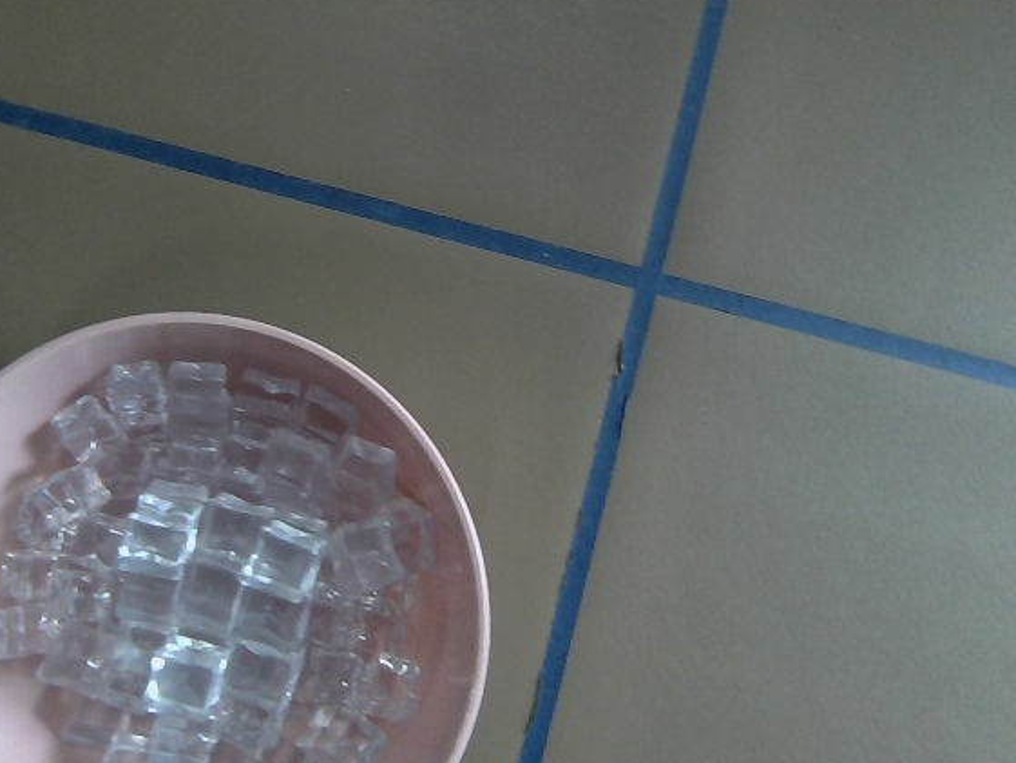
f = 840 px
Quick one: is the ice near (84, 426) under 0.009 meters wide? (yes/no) no
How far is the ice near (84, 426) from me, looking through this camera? 0.323 meters
